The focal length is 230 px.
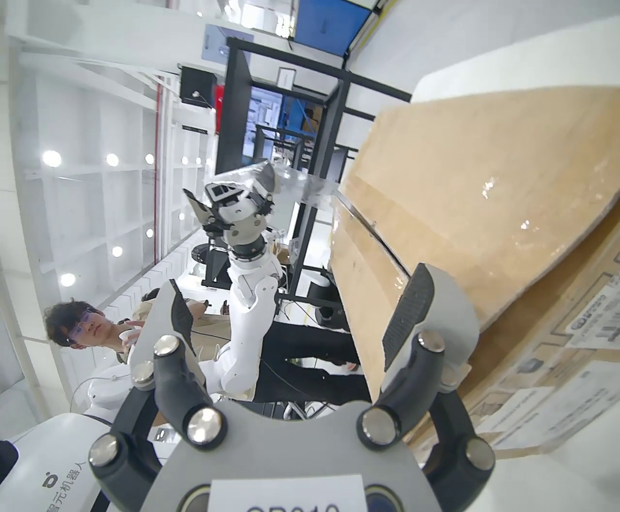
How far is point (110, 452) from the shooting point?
0.06 meters

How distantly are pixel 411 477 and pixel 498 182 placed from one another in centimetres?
14.2

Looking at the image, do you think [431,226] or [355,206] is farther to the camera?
[355,206]

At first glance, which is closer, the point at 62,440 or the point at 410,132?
the point at 410,132

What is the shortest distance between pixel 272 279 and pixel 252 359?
240 millimetres

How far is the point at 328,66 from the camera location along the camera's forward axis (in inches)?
26.01

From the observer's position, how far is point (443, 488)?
60 mm

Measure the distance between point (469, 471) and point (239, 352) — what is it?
555 mm

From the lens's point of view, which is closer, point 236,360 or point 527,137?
point 527,137

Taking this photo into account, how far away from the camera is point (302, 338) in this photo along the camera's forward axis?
3.171 feet

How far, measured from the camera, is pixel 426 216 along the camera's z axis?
17.0 cm

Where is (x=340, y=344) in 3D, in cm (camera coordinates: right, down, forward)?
(17.5, 37.2, 100.6)

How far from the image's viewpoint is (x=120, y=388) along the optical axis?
480 millimetres

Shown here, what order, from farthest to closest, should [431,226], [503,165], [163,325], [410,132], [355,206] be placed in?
1. [355,206]
2. [410,132]
3. [431,226]
4. [503,165]
5. [163,325]

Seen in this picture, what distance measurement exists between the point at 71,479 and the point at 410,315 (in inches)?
19.66

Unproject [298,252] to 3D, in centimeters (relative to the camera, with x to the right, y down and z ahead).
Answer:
(-0.6, -1.6, 89.9)

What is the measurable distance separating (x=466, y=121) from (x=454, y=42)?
6.172ft

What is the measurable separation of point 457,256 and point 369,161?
0.714ft

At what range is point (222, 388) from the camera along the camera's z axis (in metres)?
0.58

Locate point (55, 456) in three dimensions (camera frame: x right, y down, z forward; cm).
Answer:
(-35.6, 28.8, 31.3)

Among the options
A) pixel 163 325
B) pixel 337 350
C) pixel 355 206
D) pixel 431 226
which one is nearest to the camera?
pixel 163 325

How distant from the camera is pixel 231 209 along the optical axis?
34.4 cm

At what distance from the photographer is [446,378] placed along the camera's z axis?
2.79 inches
